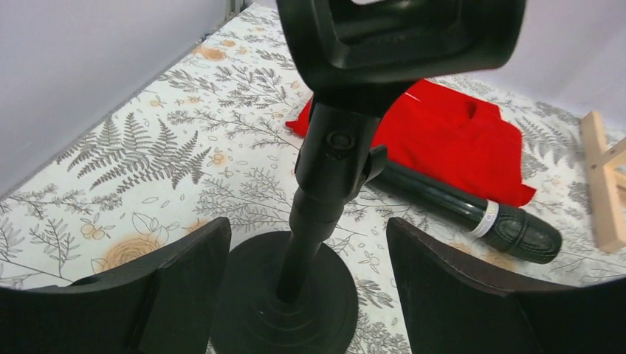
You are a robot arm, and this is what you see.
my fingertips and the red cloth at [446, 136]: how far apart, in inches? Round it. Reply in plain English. Distance from the claw tips to the red cloth is estimated at 11 in.
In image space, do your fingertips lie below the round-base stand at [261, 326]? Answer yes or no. No.
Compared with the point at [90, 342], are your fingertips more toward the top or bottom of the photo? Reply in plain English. The fingertips are closer to the top edge than the point at [90, 342].
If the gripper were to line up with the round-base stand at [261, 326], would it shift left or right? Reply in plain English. The round-base stand lies to the gripper's left.
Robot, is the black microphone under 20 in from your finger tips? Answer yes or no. Yes.
